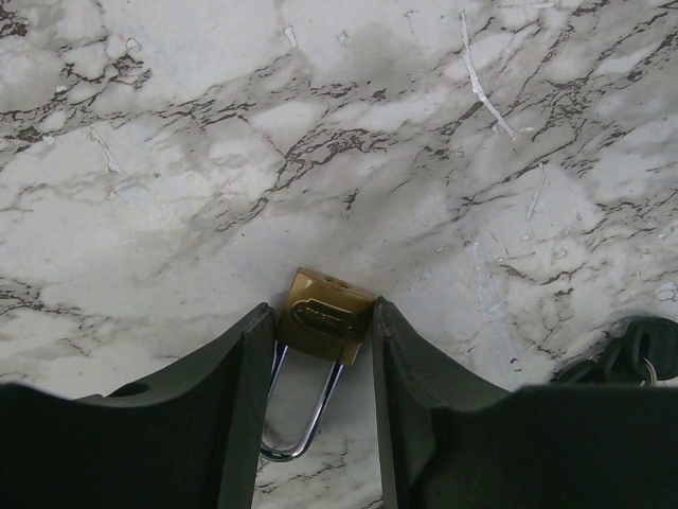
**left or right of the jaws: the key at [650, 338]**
right

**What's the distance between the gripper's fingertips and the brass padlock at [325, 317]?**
~0.6 cm

